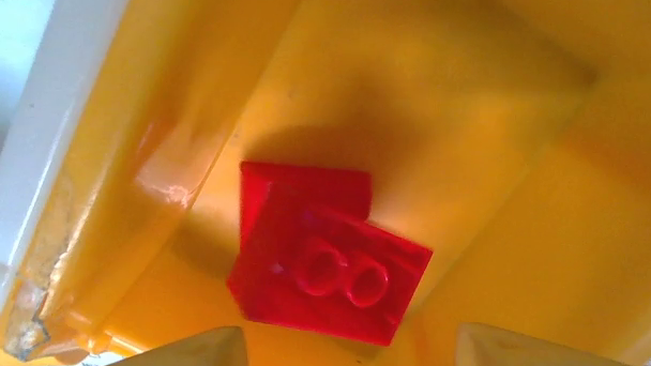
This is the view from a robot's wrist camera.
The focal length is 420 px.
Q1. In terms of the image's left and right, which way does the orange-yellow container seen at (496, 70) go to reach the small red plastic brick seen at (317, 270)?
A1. left

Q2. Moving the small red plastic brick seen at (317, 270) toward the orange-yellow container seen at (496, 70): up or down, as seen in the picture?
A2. up

